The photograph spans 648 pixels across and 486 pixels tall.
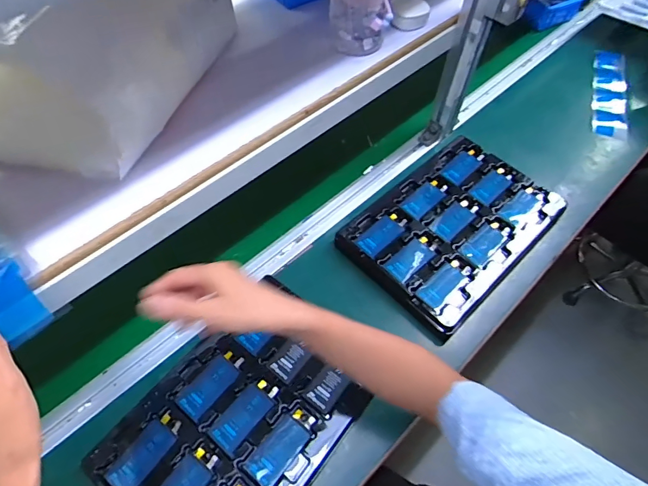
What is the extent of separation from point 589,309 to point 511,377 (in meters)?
0.346

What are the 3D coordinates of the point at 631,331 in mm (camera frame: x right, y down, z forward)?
(943, 273, 1286)

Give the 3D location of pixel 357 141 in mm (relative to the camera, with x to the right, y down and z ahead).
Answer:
(65, -200, 821)

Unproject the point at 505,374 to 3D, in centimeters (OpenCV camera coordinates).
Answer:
(63.5, 45.9, 146.5)

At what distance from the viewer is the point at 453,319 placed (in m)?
0.600

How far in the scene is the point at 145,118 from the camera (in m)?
0.470

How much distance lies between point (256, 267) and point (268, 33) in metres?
0.362

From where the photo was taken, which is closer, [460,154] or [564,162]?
[460,154]

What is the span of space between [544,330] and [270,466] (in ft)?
3.983

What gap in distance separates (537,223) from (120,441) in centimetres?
68.1

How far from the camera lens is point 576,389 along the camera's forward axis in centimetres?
140.4

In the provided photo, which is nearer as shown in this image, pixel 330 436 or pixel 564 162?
pixel 330 436

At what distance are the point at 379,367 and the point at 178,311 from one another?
0.209 meters

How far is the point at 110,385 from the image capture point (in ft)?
1.898

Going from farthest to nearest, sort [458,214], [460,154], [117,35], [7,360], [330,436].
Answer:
1. [460,154]
2. [458,214]
3. [330,436]
4. [117,35]
5. [7,360]

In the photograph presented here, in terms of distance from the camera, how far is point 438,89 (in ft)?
2.486

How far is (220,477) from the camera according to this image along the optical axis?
49.8 cm

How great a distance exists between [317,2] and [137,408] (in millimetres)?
639

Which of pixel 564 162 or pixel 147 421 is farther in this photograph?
pixel 564 162

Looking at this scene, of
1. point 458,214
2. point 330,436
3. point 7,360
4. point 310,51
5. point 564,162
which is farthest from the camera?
point 564,162

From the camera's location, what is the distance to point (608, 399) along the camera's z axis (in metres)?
1.369

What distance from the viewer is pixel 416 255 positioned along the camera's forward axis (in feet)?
2.143

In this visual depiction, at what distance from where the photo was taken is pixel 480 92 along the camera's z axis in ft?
3.004
